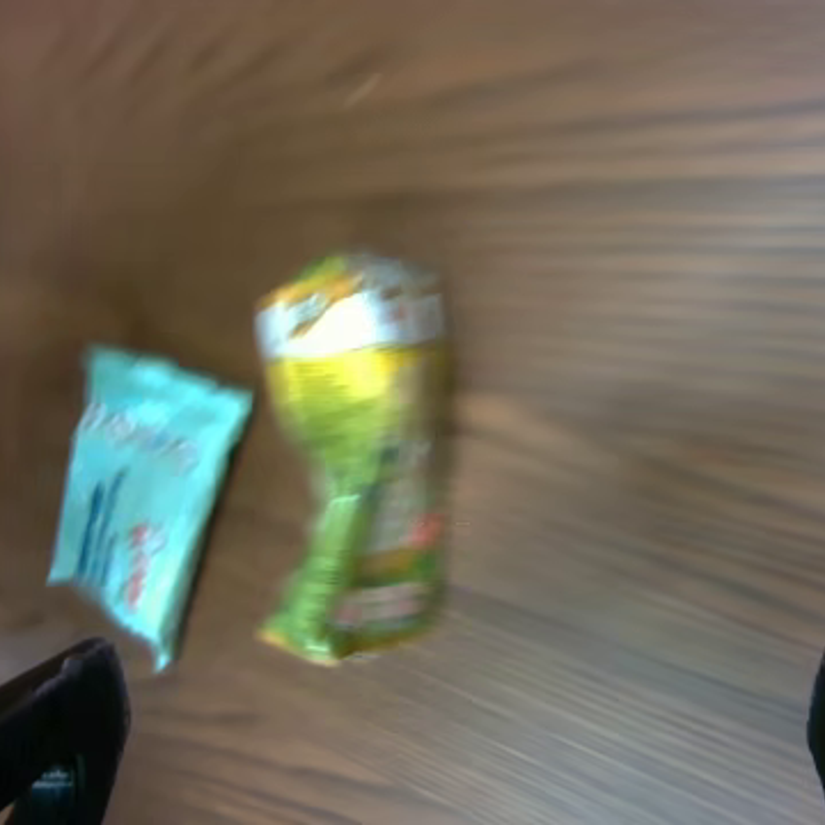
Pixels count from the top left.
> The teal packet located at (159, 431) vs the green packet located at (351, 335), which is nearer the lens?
That would be the green packet.
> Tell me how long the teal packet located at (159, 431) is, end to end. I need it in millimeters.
Best guess, 110 mm.
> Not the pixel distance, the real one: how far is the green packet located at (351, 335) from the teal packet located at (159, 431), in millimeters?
approx 128 mm
